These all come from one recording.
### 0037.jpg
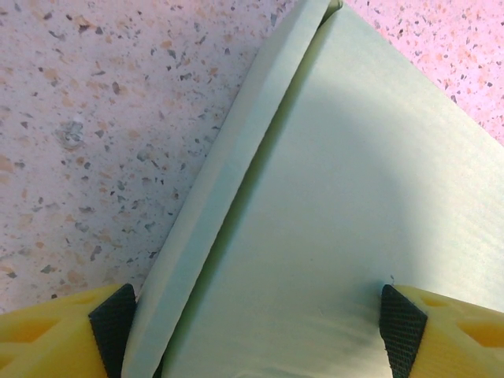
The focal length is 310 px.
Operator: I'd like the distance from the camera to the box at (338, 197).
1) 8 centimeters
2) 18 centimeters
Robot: 1) 8 centimeters
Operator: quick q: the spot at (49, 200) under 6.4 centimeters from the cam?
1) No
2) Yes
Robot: 1) No
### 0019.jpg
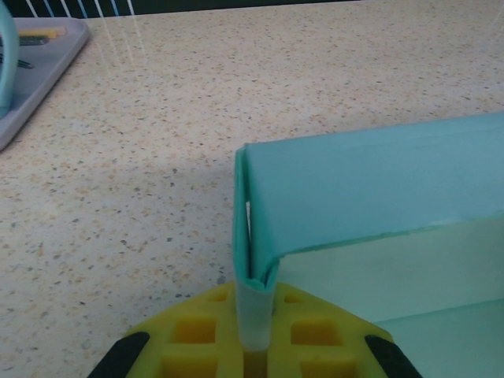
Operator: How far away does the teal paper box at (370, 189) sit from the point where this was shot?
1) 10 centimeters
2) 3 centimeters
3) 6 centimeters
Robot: 3) 6 centimeters
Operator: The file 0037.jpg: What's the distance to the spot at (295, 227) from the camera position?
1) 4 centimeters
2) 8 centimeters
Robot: 2) 8 centimeters
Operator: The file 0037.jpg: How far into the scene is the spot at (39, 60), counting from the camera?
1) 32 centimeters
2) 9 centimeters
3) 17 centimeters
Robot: 2) 9 centimeters
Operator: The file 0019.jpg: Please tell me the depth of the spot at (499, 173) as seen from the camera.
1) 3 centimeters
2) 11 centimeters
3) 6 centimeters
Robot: 3) 6 centimeters
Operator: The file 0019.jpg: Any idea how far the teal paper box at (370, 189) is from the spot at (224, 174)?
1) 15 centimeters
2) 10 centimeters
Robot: 1) 15 centimeters
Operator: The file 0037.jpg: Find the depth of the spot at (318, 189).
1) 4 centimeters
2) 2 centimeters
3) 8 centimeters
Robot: 3) 8 centimeters
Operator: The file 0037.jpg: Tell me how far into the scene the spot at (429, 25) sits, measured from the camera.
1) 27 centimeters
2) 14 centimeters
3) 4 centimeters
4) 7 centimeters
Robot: 2) 14 centimeters
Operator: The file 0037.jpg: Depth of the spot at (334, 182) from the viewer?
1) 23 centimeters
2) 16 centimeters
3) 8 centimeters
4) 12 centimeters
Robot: 3) 8 centimeters
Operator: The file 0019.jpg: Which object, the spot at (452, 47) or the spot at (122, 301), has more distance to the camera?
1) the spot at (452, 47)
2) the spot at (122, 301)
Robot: 1) the spot at (452, 47)
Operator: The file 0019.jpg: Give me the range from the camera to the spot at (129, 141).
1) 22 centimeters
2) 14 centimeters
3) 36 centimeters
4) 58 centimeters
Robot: 1) 22 centimeters
